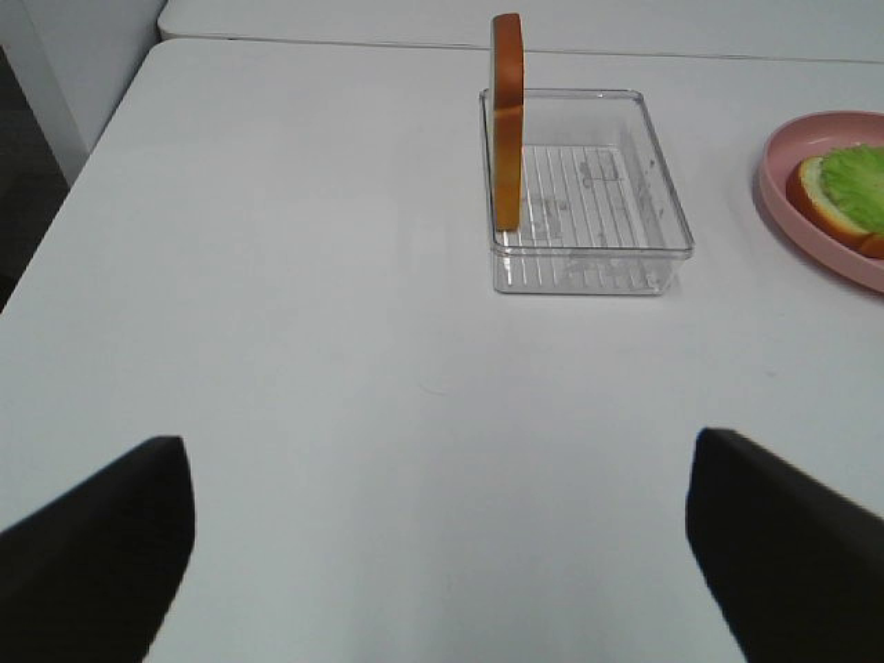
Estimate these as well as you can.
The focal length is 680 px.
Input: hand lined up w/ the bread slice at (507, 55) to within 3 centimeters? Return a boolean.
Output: False
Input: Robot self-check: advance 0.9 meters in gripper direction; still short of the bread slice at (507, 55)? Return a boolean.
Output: False
